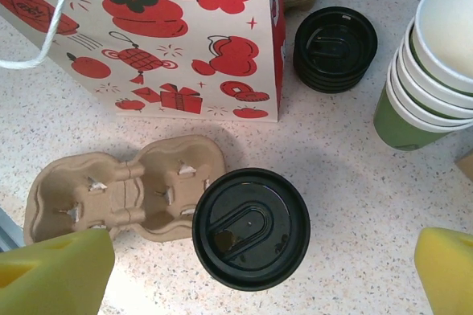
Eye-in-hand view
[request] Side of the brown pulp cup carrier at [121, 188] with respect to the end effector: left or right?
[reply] Left
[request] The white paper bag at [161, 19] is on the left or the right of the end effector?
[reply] Left
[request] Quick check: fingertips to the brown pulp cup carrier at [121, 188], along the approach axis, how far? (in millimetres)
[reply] 194 mm
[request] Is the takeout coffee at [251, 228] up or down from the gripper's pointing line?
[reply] Down
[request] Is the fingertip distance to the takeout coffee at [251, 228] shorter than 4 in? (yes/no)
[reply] No
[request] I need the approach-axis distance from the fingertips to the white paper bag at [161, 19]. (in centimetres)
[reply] 16.4 cm
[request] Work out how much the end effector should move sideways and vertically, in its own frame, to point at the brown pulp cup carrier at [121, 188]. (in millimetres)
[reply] 145 mm to the left and 128 mm down
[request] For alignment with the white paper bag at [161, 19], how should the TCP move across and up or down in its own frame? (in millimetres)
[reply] 71 mm to the left and 42 mm up
